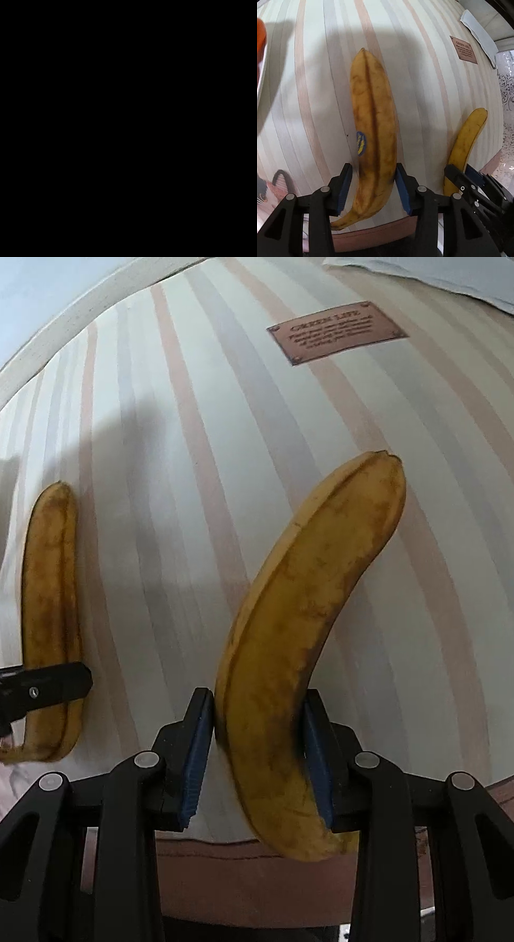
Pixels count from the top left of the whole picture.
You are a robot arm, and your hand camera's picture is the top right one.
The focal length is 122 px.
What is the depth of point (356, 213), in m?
0.095
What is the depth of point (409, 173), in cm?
12.0
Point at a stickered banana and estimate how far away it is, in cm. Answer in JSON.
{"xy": [373, 126], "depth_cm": 9.0}
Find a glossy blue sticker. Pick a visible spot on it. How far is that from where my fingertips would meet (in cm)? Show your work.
Where the fingertips would meet: at (372, 165), depth ≈ 13.1 cm
Glossy blue sticker: at (361, 143), depth ≈ 9.6 cm
Forward = object depth - fingertip depth = 9.6 - 13.1 = -3.5 cm
Right of the fingertips ≈ -0.8 cm
Down from the fingertips ≈ -2.7 cm
Distance = √(forward² + right² + down²) = √((-3.5)² + (-0.8)² + (-2.7)²) = 4.5 cm
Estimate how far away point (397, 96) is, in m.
0.107
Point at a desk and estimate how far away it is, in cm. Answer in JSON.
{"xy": [312, 99], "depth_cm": 9.3}
